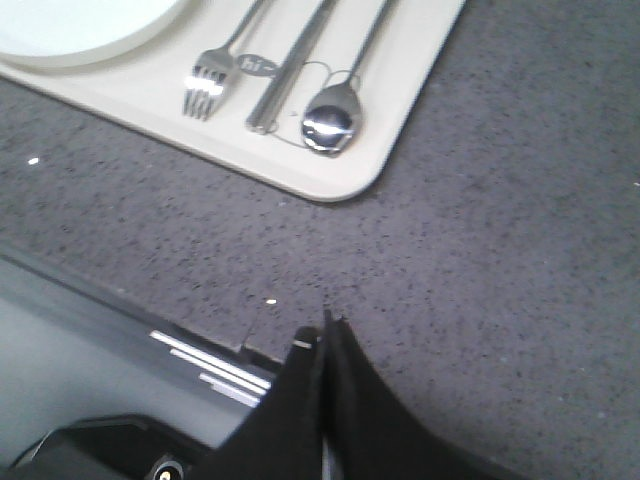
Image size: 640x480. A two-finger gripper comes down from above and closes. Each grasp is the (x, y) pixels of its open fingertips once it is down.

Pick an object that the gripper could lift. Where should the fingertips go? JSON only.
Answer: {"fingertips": [[197, 54], [252, 76]]}

